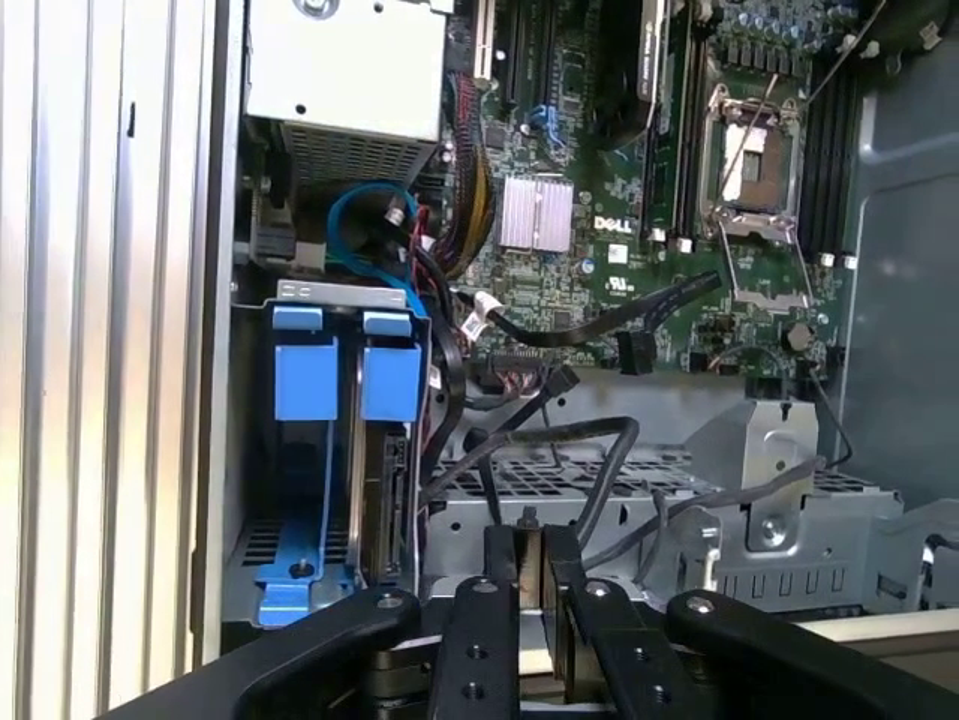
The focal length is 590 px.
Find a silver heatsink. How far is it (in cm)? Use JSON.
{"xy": [538, 210], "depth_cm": 35.9}
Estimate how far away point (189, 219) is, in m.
0.335
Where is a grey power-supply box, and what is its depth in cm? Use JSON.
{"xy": [348, 77], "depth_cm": 19.3}
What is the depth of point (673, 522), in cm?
28.3
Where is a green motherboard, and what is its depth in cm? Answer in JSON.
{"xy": [630, 287], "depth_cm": 38.5}
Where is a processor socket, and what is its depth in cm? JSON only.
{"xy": [749, 150], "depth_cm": 39.8}
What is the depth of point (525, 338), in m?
0.365
